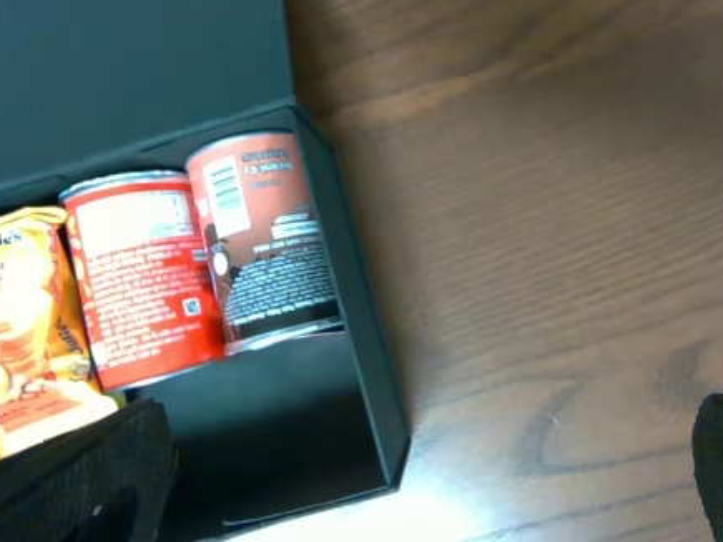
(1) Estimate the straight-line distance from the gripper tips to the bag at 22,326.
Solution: 24.3 centimeters away.
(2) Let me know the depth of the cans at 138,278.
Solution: Estimated at 25.8 centimeters.
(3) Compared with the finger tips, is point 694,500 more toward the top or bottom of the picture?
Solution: Point 694,500 is nearer the bottom of the picture than the finger tips.
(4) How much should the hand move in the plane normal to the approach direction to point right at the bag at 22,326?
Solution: Aligning the claw with the bag at 22,326 in the gripper's frame takes 18.8 centimeters left and 6.9 centimeters down.
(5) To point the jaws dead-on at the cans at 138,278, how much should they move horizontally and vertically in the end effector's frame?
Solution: It's 13.8 centimeters left and 5.3 centimeters down in the gripper's frame.
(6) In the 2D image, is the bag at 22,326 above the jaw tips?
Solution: Yes.
